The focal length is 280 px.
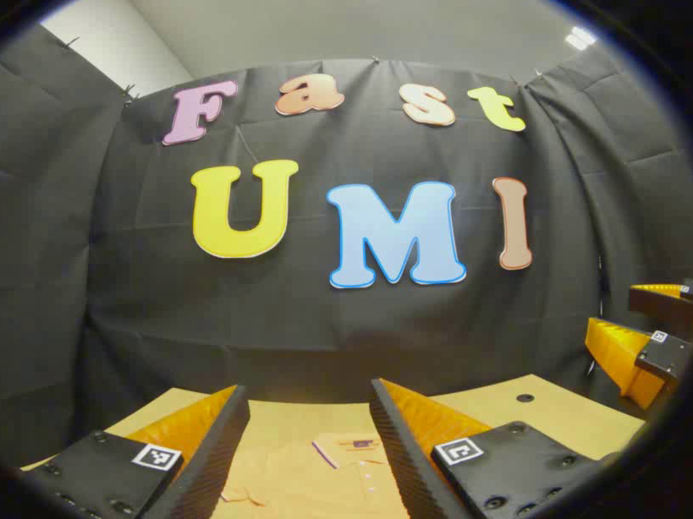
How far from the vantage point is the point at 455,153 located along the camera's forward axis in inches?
28.21

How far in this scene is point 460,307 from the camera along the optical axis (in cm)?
66.8

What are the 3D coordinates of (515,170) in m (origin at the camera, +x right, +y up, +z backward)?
(0.553, 0.317, -0.699)

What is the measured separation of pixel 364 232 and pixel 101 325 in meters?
0.91

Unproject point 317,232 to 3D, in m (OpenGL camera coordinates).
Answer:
(-0.075, 0.081, -0.711)

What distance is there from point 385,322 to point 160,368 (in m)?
0.69

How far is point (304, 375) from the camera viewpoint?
67.2cm

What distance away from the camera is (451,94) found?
74.4cm

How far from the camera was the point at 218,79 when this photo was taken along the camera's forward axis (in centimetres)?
73.8

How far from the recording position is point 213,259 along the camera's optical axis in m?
0.67

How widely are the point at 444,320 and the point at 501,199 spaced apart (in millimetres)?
422

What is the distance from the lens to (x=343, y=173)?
72.5cm

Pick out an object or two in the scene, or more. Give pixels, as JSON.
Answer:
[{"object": "light wooden tabletop", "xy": [551, 417]}]

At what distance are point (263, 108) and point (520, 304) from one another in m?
1.03

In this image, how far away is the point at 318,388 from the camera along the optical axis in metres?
0.68
